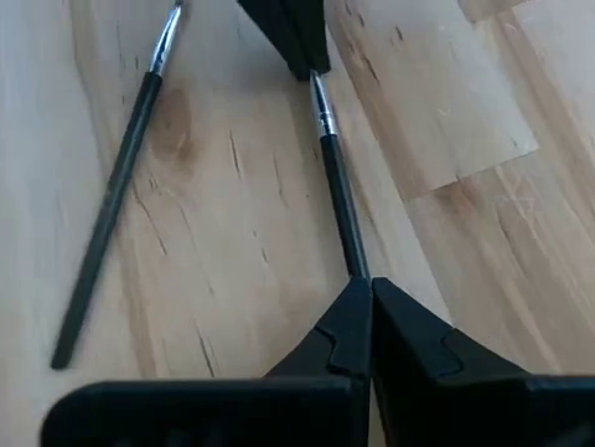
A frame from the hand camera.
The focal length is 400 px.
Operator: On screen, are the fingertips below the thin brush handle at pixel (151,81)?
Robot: Yes.
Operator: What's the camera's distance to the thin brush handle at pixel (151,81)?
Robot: I'd say 14.8 cm.
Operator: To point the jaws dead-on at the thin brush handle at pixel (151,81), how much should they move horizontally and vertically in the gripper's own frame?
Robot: The gripper should go 7.9 cm left and 5.3 cm up.
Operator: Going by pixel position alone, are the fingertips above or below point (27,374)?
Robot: In the photo, the fingertips are above point (27,374).
